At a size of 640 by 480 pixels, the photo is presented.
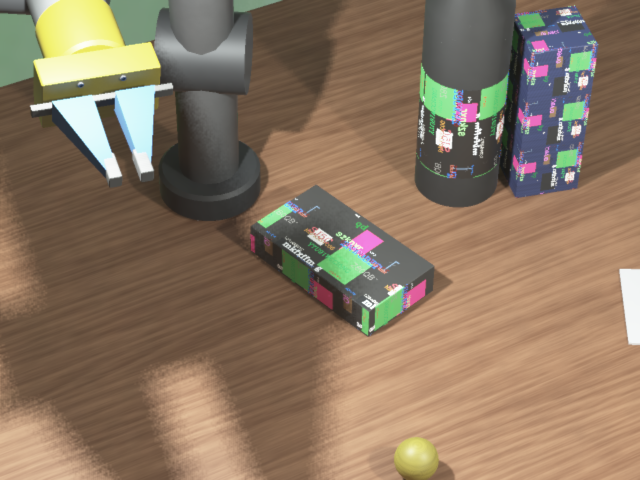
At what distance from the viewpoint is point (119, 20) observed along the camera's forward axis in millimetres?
3600

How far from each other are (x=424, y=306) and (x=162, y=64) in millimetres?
348

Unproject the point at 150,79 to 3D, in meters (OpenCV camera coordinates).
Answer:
(-0.133, -0.126, 1.393)

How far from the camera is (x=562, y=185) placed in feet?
6.120

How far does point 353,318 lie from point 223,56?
28.2 cm

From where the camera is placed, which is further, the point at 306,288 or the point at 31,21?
the point at 31,21

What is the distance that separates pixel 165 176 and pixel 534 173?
0.383m

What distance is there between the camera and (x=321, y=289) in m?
1.733

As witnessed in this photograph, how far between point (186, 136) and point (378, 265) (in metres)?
0.238

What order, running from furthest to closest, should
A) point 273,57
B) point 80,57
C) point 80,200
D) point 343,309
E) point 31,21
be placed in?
point 31,21
point 273,57
point 80,200
point 343,309
point 80,57

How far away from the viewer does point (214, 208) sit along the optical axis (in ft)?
5.956

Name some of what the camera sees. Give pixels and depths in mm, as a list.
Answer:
- box (547, 101): 1779 mm

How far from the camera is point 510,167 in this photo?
186.2cm

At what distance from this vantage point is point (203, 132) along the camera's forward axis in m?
1.774

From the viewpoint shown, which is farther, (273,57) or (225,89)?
(273,57)

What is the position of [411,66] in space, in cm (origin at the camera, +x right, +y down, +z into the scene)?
(10.5, -19.8, 202.6)

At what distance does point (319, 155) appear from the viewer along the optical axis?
191.0cm

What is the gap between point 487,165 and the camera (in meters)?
1.824
